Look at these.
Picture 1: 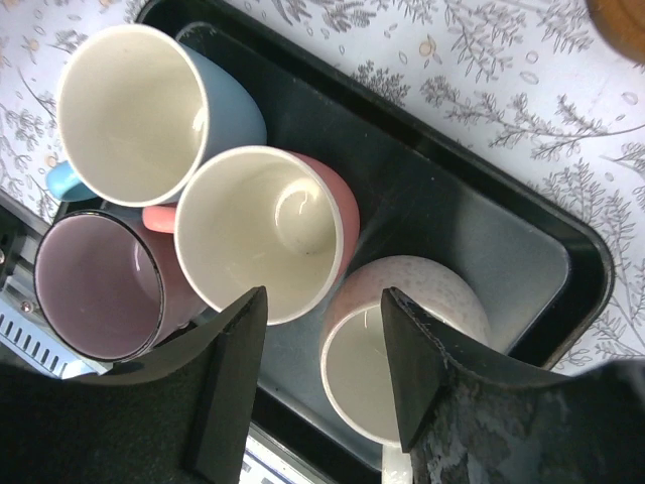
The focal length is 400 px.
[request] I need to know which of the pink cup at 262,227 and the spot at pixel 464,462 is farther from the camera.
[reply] pink cup at 262,227
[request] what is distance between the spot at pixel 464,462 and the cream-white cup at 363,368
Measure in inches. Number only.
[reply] 7.2
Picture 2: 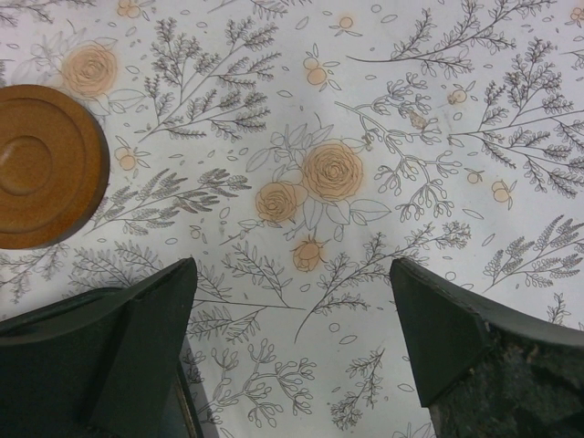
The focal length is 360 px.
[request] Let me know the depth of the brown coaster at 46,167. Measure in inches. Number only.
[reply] 9.1
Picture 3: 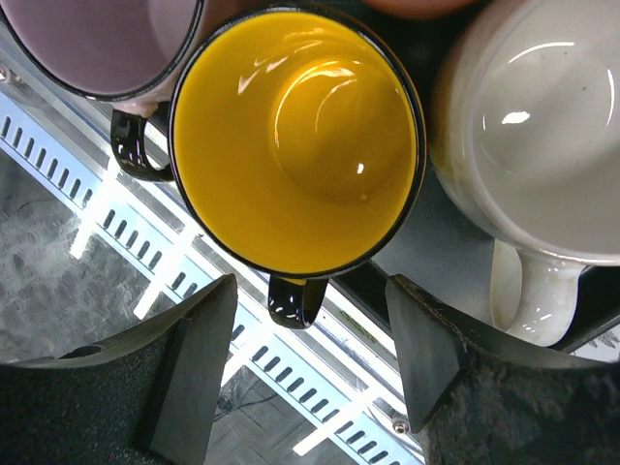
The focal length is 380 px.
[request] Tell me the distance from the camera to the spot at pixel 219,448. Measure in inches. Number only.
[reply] 12.0
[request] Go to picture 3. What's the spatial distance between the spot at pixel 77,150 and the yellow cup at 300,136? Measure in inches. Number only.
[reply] 6.4
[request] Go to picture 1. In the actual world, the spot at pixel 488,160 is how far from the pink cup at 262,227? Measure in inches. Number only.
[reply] 5.8
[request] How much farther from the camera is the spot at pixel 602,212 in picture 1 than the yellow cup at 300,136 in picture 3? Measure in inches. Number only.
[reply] 1.6
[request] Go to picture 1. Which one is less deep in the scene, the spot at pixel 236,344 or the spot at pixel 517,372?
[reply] spot at pixel 517,372
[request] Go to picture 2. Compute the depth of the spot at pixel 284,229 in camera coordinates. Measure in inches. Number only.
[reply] 9.0
